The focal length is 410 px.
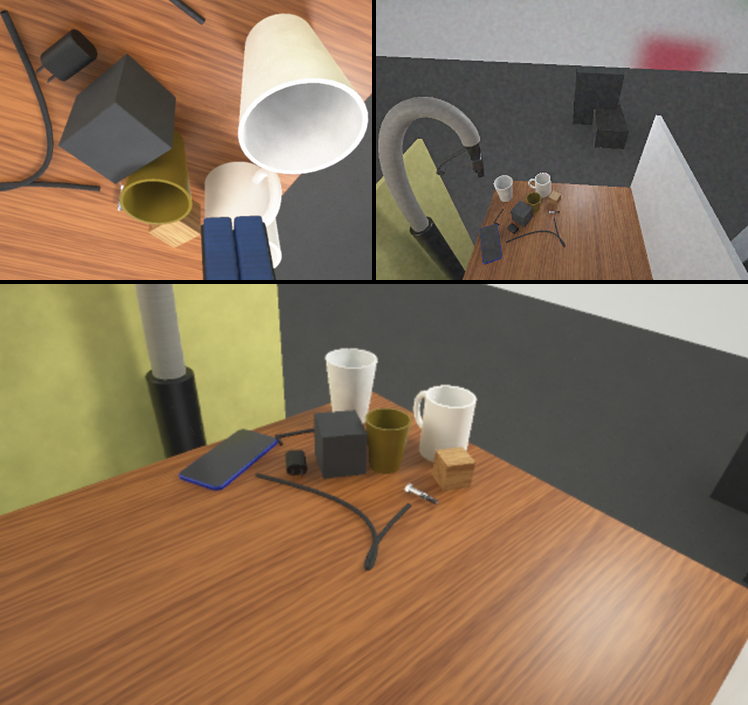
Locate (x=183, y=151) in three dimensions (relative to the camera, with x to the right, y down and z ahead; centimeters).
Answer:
(-0.3, 1.2, 41.8)

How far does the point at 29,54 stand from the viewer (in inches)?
14.77

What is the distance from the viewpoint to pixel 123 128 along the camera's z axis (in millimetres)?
336

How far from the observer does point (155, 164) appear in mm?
379

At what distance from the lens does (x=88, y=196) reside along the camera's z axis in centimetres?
51.3

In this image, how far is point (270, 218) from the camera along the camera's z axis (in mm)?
390

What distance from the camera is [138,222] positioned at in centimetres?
54.7

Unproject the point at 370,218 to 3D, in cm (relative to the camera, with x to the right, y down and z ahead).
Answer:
(91.3, 39.1, 202.0)

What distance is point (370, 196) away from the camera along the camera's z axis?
1.901 metres

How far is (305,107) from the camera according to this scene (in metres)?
0.341

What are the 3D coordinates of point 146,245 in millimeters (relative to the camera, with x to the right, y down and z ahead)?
(-57, 150, 584)

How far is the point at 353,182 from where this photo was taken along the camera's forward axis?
1841 mm
